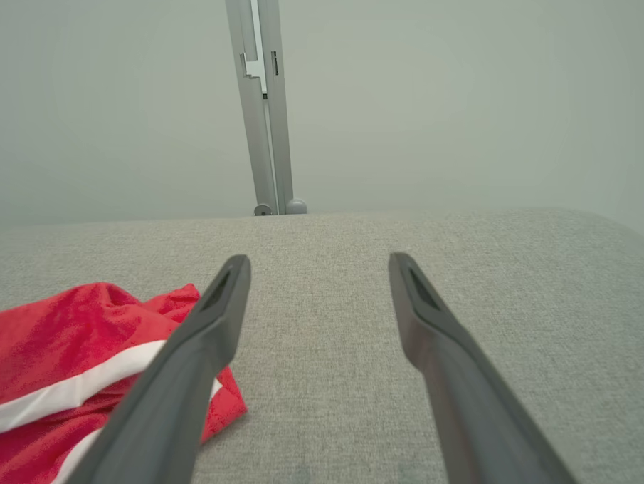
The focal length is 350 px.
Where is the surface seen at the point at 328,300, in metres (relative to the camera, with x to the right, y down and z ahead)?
(0.005, 0.042, 0.255)

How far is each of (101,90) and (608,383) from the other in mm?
719

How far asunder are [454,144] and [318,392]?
1.785 feet

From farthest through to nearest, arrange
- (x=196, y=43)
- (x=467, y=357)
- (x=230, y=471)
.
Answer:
(x=196, y=43)
(x=230, y=471)
(x=467, y=357)

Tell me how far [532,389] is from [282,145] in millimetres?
529

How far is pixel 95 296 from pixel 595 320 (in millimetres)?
310

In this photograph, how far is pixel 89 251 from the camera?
32.2cm

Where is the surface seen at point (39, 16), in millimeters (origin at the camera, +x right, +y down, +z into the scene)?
(-432, -346, 496)

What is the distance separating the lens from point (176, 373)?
68 mm

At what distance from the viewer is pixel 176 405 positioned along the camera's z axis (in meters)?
0.06

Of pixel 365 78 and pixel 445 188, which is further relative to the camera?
pixel 445 188

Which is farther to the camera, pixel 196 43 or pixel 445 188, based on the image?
pixel 445 188

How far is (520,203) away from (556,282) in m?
0.46

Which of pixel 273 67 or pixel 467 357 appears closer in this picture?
pixel 467 357

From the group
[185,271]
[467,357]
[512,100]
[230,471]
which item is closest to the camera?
[467,357]

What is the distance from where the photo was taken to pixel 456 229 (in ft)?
1.13

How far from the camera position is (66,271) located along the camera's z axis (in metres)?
0.29

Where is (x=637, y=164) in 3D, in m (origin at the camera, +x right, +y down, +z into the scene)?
(0.560, -0.138, 0.627)

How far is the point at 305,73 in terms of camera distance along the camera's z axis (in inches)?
22.00

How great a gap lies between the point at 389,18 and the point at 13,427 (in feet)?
1.98

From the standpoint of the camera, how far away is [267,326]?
0.768 feet

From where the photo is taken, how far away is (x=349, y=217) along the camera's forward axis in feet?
1.25

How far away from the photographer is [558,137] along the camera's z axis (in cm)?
60.7
